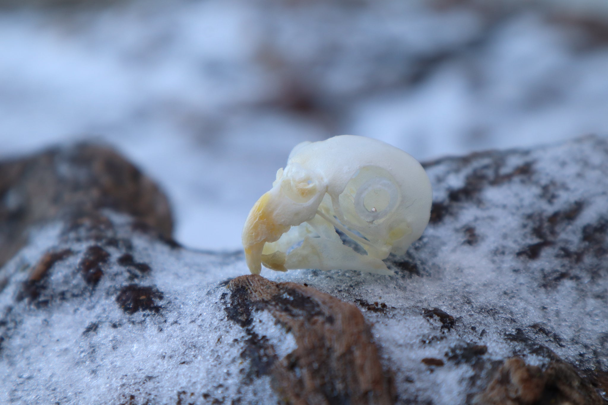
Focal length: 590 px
What is the distance between the camera and the parakeet skull located at (339, 204)? Round it. Spell it out. -> Four inches.
